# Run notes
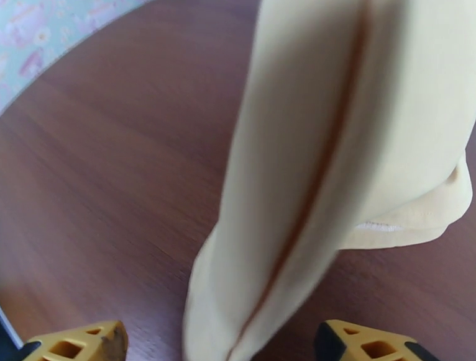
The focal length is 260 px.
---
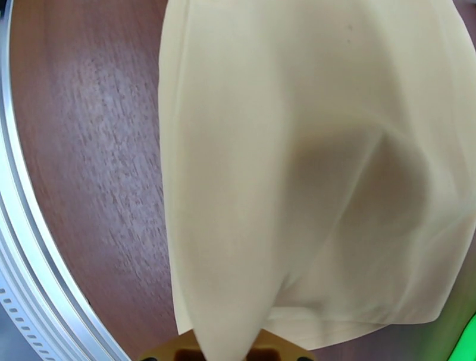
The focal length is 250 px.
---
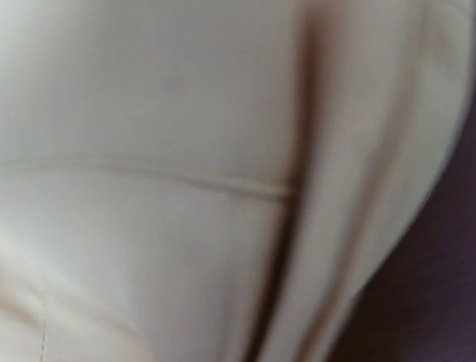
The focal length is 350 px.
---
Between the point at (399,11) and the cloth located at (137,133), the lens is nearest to the point at (399,11).
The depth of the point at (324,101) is 83 mm.
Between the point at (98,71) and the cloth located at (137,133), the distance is 28 mm.
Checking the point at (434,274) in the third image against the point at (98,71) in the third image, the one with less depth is the point at (434,274) in the third image.
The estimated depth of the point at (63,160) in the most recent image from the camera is 105 mm.
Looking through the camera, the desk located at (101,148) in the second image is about 116 mm away.
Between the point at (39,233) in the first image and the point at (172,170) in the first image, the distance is 136 mm.
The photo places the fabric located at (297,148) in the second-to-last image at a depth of 110 mm.
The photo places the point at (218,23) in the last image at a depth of 92 mm.
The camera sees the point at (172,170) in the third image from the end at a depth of 207 mm.
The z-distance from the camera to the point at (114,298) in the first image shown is 154 mm.
